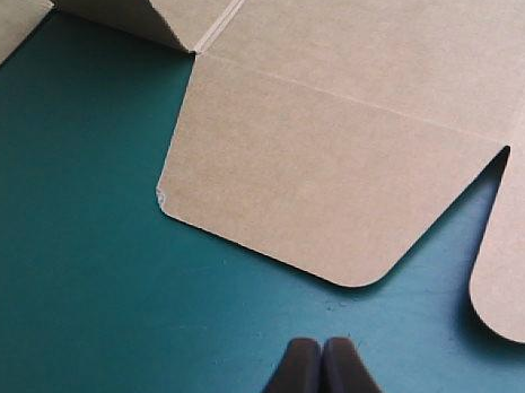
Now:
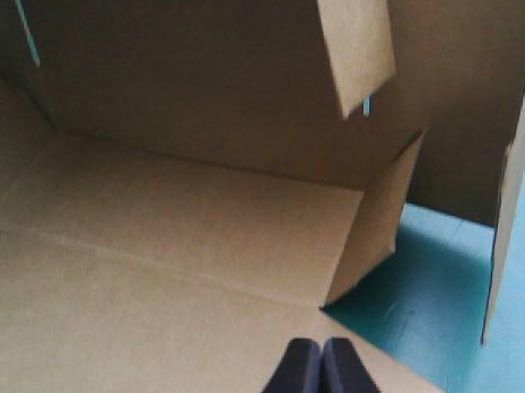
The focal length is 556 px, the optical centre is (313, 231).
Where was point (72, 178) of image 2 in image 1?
out of view
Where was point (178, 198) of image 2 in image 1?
out of view
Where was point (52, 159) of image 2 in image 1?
out of view
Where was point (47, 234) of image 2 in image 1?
out of view
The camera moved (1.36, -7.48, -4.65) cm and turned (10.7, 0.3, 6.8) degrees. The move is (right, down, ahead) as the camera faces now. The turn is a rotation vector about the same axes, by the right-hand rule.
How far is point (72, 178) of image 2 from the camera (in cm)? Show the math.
Match in image 1: out of view, so can't triangulate
Depth ≈ 45.7 cm
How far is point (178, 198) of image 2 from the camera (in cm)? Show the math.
Match in image 1: out of view, so can't triangulate
Depth ≈ 43.7 cm
